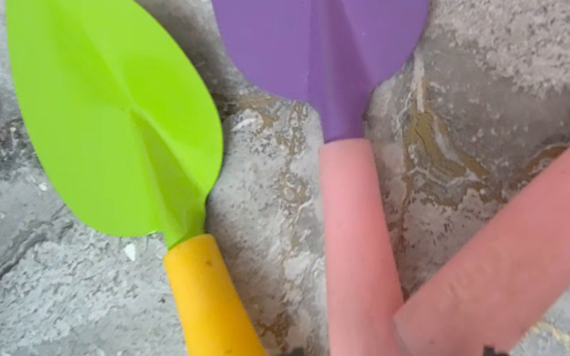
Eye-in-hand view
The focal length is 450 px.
the spot at pixel (322,72) camera distance (cm): 14.3
farther from viewpoint the spot at pixel (40,41) vs the spot at pixel (540,258): spot at pixel (40,41)
spatial distance the spot at pixel (40,41) to the spot at pixel (53,89) (cm): 1.7
camera range to the spot at pixel (463,23) (cm): 12.9
